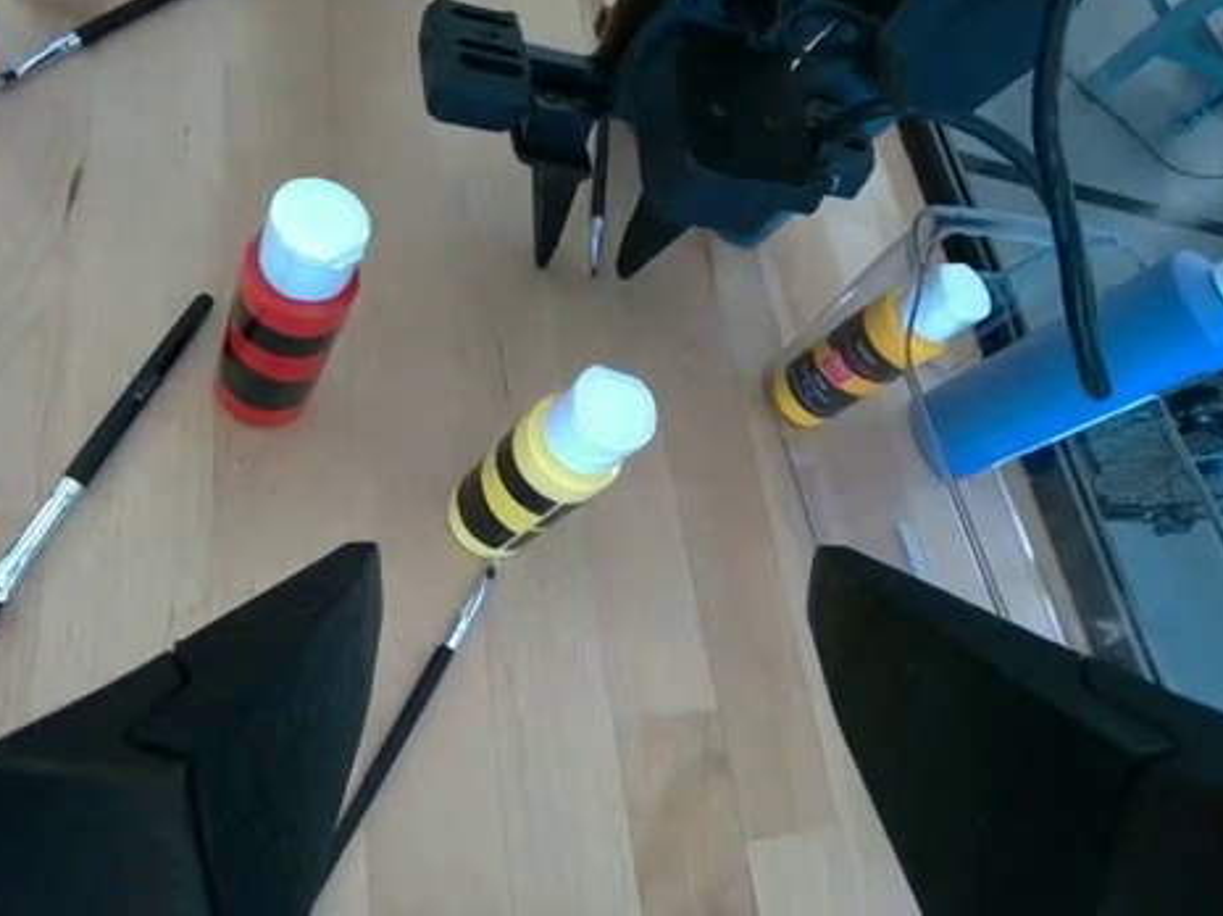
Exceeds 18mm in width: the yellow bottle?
Yes.

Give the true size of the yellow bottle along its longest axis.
Roughly 105mm.

